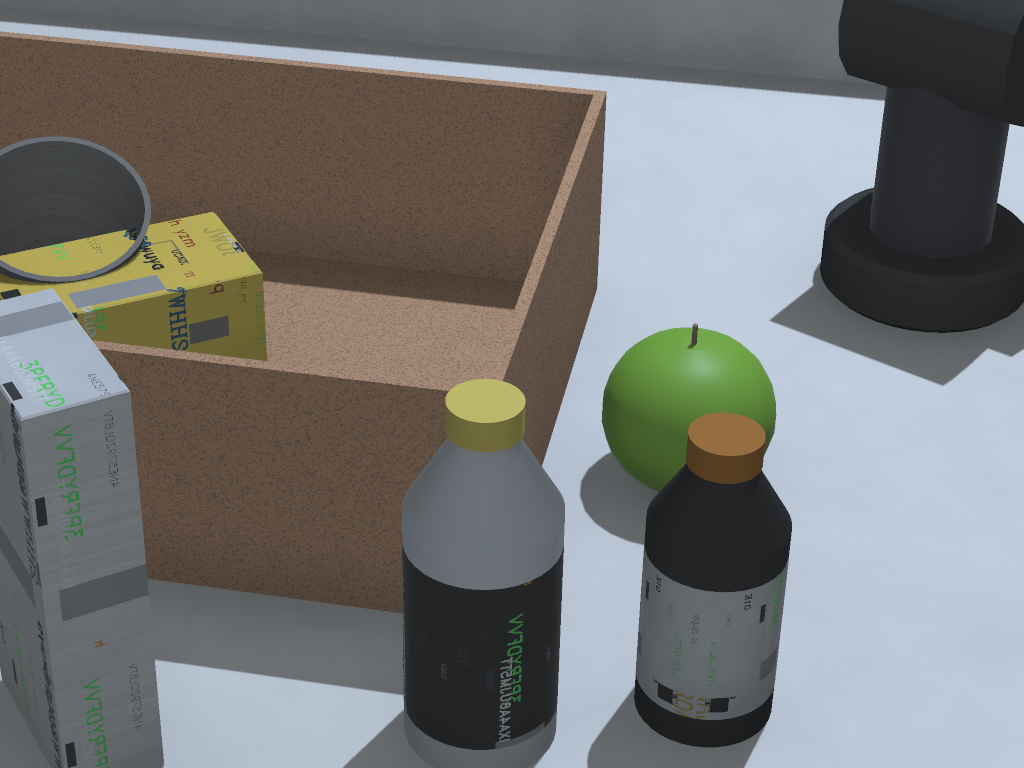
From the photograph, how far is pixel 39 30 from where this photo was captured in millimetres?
1468

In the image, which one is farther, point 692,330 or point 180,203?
point 180,203

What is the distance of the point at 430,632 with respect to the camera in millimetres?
827

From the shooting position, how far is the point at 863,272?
1152mm

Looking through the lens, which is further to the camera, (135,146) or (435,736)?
(135,146)

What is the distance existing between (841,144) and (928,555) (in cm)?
42.5

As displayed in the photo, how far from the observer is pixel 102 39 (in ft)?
4.783

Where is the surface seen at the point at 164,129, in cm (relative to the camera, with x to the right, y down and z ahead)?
(-19.1, -14.0, 117.9)

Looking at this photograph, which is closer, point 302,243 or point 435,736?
point 435,736

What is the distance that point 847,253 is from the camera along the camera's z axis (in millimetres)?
1161

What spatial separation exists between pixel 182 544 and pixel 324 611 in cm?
7.0

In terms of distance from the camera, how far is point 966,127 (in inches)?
43.80

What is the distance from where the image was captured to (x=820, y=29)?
1409 millimetres

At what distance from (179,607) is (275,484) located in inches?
2.99

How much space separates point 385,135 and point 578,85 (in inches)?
11.29

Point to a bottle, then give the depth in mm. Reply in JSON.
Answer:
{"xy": [482, 589], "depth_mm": 807}

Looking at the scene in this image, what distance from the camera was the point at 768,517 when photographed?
0.833 m

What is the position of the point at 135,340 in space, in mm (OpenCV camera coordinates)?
(-184, -21, 1044)
